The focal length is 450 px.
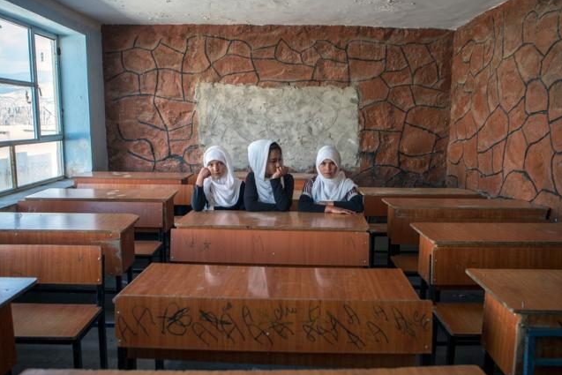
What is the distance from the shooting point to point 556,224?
2760 millimetres

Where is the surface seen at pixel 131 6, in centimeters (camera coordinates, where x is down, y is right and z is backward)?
(-173, -143, -436)

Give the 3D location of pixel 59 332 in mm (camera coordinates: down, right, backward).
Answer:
(611, -934, -1904)

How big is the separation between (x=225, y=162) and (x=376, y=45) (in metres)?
2.77

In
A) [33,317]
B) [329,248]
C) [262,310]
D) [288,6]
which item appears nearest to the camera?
[262,310]

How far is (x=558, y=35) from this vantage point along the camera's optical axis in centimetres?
319

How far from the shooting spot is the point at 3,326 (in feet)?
5.13

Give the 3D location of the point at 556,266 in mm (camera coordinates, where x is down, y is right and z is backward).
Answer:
(405, 1404, -2313)

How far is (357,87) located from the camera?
526cm

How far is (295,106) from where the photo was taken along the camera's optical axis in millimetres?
5316

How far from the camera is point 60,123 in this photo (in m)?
4.95

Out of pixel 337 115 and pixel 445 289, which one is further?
pixel 337 115

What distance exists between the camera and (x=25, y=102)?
4.26 meters

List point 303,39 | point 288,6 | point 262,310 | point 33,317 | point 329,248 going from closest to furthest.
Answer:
point 262,310 < point 33,317 < point 329,248 < point 288,6 < point 303,39

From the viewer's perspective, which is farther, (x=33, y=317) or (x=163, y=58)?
(x=163, y=58)

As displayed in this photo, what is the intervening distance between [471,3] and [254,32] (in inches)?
90.2

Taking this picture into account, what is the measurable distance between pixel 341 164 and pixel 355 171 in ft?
0.62

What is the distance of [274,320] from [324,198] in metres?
1.82

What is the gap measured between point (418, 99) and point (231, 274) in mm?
4095

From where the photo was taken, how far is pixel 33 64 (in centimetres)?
439

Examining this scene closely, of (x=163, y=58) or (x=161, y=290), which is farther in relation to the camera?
(x=163, y=58)

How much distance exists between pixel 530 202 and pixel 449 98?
2085mm

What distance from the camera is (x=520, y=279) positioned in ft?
5.75
